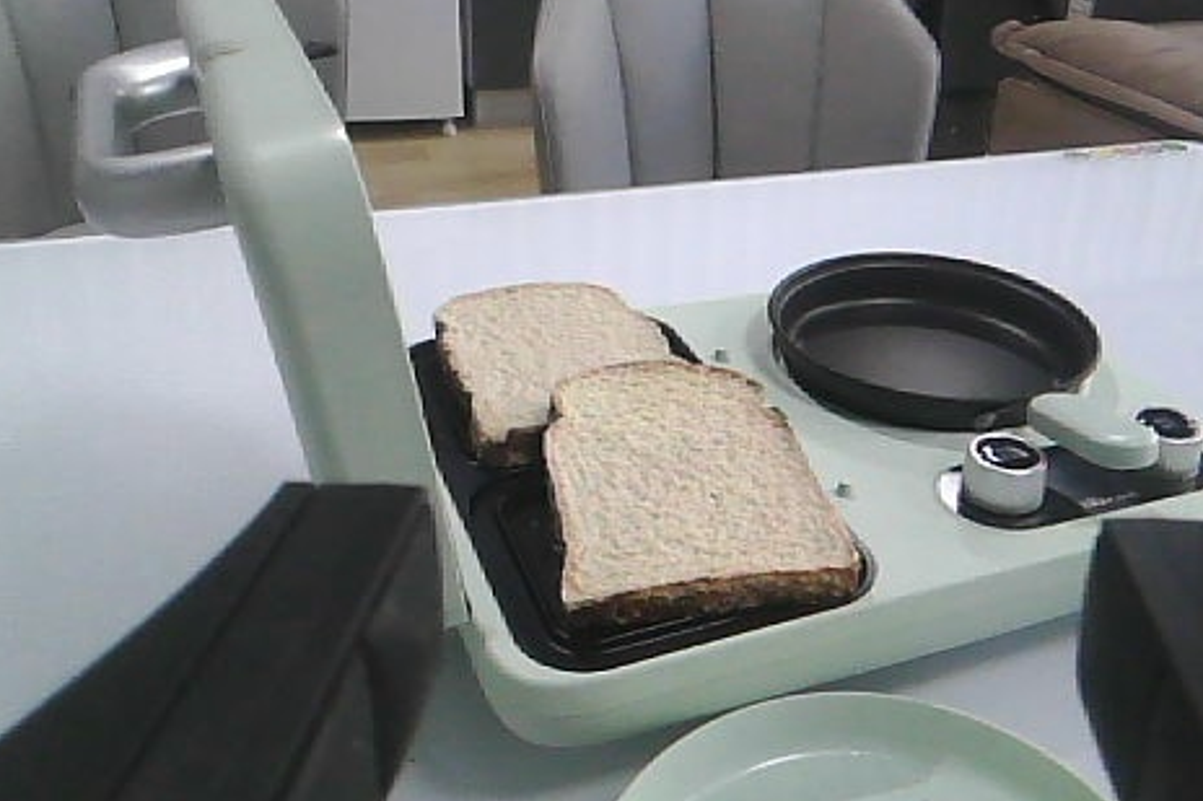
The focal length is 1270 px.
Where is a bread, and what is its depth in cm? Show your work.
Pixel: (696, 509)
Endpoints: (555, 500), (813, 475)
Size in the image = √((813 - 555)² + (500 - 475)²) = 259 px
Actual size ≈ 10.3 cm
Depth = focal length × actual size / size in the image = 1270 × 10.3 / 259 = 50.5 cm
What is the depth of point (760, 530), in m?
0.47
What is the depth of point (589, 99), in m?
1.38
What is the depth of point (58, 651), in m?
0.49
